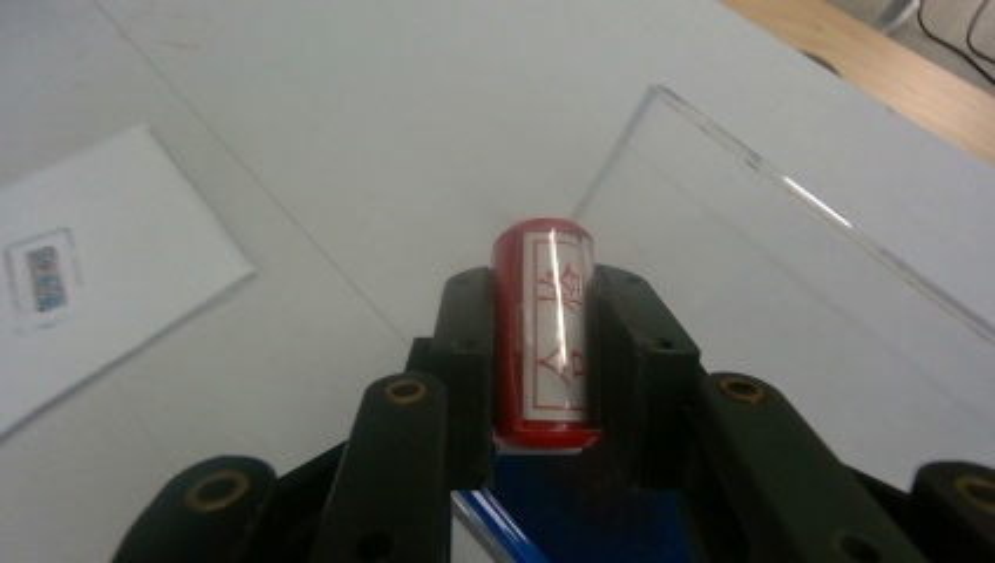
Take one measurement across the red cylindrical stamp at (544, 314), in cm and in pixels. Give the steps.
True size ≈ 4.2 cm
Opposite edges: (543, 219), (546, 446)
Apparent size = √((546 − 543)² + (446 − 219)²) = 227 px
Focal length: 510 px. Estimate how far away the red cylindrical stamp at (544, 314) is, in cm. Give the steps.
Distance = focal length × true size / apparent size = 510 × 4.2 / 227 = 9.4 cm
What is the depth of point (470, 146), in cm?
25.8
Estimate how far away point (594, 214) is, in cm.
24.3
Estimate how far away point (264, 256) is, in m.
0.220
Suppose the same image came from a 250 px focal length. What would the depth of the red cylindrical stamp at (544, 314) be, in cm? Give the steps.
Distance = focal length × true size / apparent size = 250 × 4.2 / 227 = 4.6 cm
